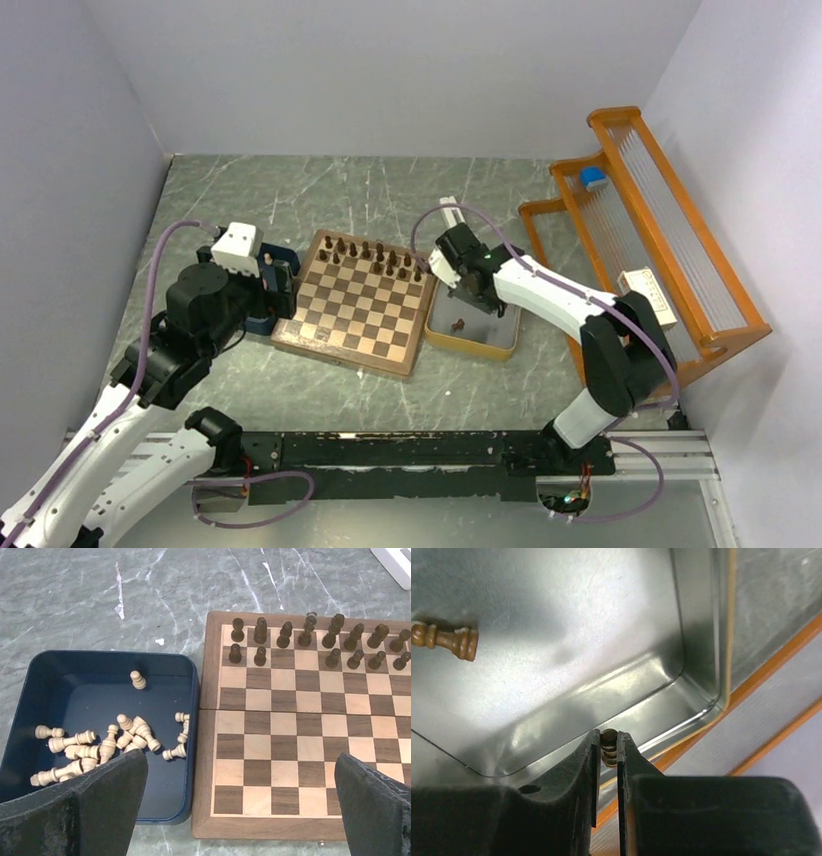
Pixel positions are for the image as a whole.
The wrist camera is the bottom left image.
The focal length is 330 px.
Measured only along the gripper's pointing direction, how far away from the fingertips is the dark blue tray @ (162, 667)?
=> 21.8 centimetres
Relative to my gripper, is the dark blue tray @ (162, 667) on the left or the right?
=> Left
